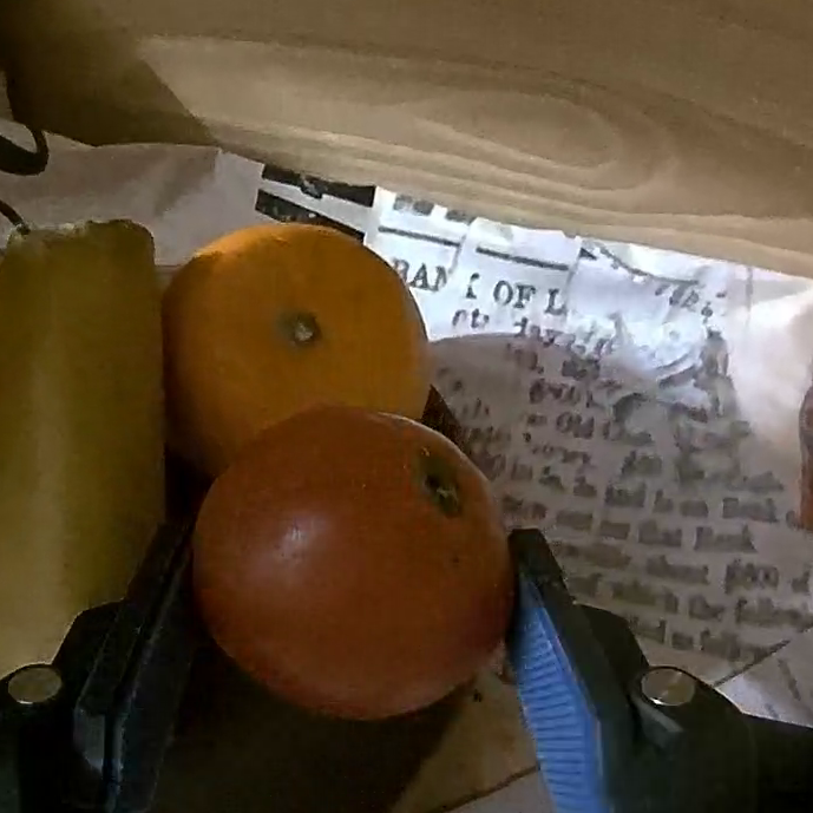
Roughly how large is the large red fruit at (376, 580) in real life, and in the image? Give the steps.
True size: about 4.8 cm
Edge pixels: (231, 463), (481, 665)
Apparent size = sqrt((481 - 231)^2 + (665 - 463)^2) = 321 px
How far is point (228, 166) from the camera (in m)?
0.257
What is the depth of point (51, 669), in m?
0.080
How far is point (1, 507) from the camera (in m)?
0.123
